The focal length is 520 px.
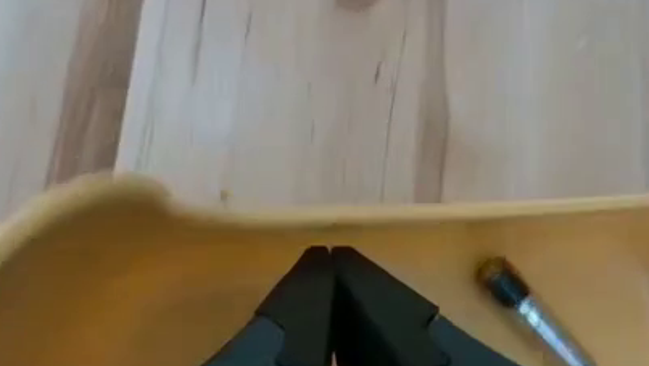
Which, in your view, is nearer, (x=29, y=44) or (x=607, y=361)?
(x=29, y=44)

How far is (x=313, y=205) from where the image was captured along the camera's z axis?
6.08 inches

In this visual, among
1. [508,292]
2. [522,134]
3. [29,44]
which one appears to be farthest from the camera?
[522,134]

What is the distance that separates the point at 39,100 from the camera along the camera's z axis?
0.136 metres

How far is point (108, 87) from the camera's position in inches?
5.59

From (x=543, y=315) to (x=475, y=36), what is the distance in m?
0.094

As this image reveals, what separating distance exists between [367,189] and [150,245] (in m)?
0.066

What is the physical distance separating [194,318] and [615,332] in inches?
5.27

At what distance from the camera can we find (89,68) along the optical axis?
0.141 meters

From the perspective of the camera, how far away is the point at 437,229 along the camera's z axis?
0.526 ft

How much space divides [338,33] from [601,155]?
103 mm

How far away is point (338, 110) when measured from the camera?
162mm

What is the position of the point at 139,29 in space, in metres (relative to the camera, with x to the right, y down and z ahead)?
(-0.054, -0.044, 0.147)

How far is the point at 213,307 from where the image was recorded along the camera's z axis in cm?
14.1

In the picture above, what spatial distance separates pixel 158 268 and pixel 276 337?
0.082 m

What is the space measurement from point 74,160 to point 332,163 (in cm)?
7.3

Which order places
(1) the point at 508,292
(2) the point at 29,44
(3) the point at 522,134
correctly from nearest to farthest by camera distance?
(2) the point at 29,44 → (1) the point at 508,292 → (3) the point at 522,134

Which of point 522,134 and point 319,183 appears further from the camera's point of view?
point 522,134

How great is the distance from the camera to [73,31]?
14.1 cm

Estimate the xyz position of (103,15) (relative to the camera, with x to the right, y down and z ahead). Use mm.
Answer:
(-63, -48, 145)

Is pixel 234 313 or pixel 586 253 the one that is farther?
pixel 586 253

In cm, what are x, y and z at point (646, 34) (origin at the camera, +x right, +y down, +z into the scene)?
(12.2, -5.6, 20.5)

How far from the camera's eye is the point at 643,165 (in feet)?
0.641
